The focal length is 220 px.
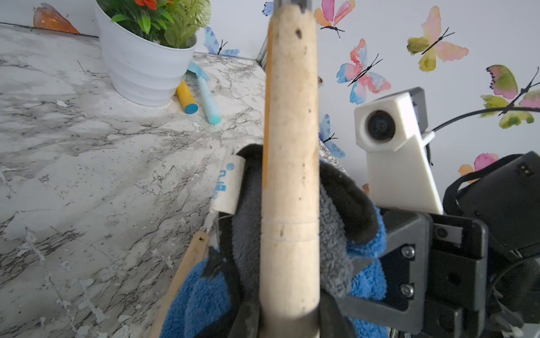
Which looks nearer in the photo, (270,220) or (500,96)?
(270,220)

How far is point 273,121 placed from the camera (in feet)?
0.234

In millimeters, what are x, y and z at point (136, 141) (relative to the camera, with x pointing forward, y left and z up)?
(336, 198, 38)

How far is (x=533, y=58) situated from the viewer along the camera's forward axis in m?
0.376

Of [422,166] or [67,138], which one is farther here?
[67,138]

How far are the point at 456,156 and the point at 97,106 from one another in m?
0.715

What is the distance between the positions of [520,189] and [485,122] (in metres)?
0.441

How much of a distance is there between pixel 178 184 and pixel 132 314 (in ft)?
0.511

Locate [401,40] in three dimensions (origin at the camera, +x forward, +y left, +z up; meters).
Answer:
(0.503, -0.311, 0.284)

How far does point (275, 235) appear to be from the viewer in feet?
0.223

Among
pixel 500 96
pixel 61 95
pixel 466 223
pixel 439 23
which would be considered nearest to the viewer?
pixel 466 223

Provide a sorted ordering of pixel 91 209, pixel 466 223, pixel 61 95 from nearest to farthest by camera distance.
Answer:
pixel 466 223, pixel 91 209, pixel 61 95

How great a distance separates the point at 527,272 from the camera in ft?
0.435

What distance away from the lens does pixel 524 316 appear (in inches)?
5.95

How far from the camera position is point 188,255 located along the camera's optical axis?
25.9cm

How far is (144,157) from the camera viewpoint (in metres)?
0.326

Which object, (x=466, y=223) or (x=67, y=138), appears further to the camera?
(x=67, y=138)

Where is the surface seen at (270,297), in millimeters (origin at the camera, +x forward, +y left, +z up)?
(68, 0, -38)

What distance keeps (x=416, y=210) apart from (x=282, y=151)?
0.116m

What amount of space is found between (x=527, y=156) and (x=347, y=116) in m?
0.526

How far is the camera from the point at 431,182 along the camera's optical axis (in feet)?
0.401

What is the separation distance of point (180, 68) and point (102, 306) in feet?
0.992

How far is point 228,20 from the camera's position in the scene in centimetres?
58.3
